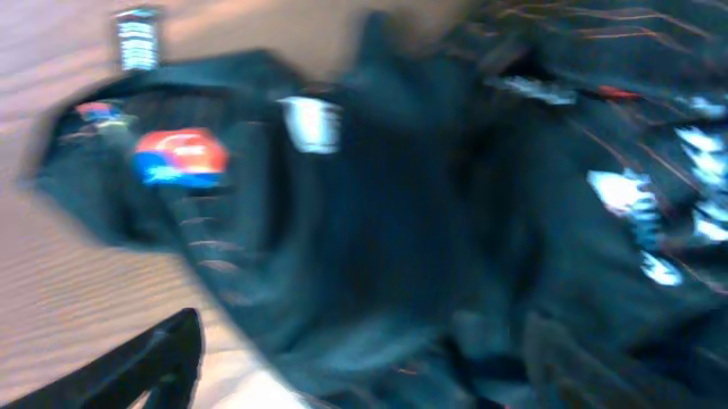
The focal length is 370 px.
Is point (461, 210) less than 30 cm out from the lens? Yes.
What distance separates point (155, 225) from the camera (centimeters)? 19.6 cm.
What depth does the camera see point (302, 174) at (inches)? 6.8 in.
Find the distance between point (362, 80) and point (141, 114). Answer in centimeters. 12.1 cm.
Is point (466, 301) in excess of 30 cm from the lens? No.
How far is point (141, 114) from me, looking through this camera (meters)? 0.197 m.
